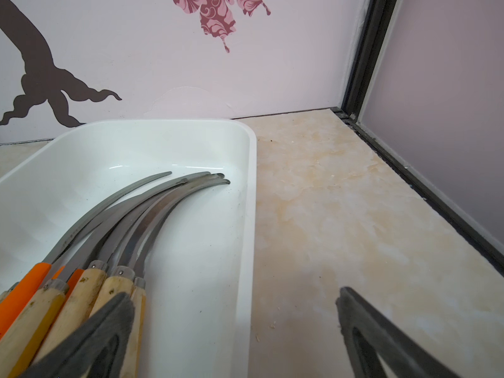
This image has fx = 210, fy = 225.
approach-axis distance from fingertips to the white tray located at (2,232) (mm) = 98
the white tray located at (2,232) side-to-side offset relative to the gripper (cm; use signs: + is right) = -22.8
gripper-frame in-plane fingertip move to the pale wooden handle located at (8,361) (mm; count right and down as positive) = [-140, 61]
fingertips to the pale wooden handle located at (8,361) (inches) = 6.0
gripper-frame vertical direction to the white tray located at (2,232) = down
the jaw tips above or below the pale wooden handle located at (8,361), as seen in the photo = above
